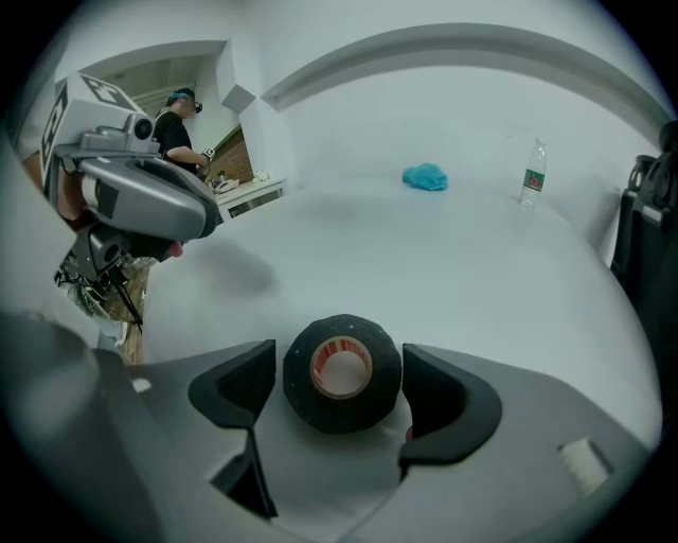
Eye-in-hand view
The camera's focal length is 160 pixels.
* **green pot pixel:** not visible
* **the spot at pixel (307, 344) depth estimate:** 10 cm
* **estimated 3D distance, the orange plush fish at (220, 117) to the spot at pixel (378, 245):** orange plush fish not found
